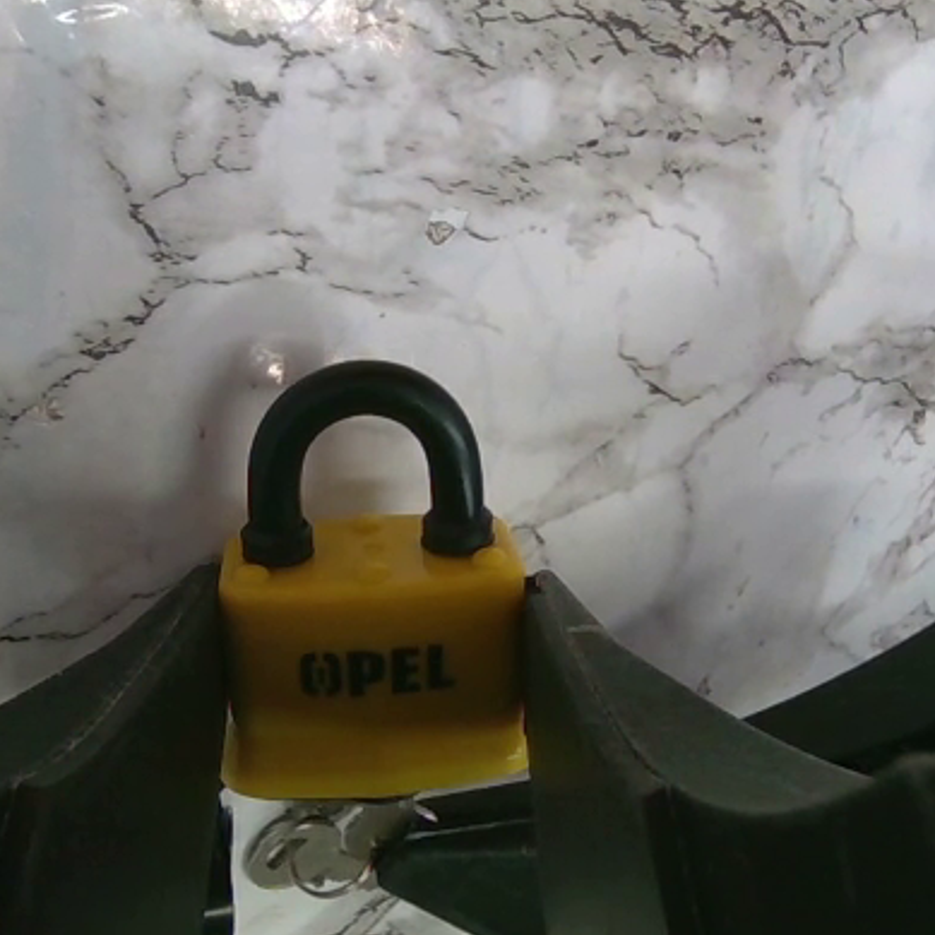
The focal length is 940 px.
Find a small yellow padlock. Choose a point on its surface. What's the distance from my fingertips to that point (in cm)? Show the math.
Where the fingertips would meet: pixel (377, 591), depth ≈ 14.9 cm
Small yellow padlock: pixel (371, 628), depth ≈ 13.1 cm
Forward = object depth - fingertip depth = 13.1 - 14.9 = -1.8 cm
Right of the fingertips ≈ 0.0 cm
Down from the fingertips ≈ 0.3 cm
Straight-line distance = √(forward² + right² + down²) = √((-1.8)² + 0.0² + 0.3²) = 1.8 cm
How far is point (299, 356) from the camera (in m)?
0.144
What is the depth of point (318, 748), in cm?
13.6
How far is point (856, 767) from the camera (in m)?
0.161
